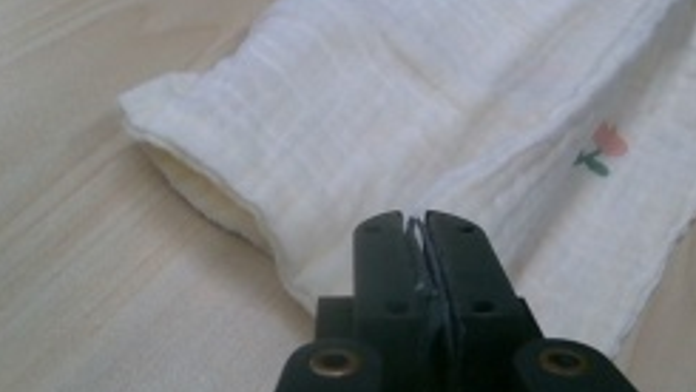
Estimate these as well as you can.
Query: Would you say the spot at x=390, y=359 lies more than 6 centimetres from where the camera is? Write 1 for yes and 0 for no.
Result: 1
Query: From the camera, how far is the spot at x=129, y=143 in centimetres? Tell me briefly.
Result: Roughly 16.8 centimetres.
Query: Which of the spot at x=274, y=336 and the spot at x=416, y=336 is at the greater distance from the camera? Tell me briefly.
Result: Probably the spot at x=274, y=336.
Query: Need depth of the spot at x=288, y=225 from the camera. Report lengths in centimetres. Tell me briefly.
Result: I'd estimate 14.4 centimetres.
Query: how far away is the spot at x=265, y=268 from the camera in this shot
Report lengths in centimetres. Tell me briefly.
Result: It's 15.5 centimetres away.
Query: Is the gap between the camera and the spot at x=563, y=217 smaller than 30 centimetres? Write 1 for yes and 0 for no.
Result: 1
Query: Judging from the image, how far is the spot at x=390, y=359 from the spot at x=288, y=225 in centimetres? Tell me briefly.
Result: Looks like 7.1 centimetres.
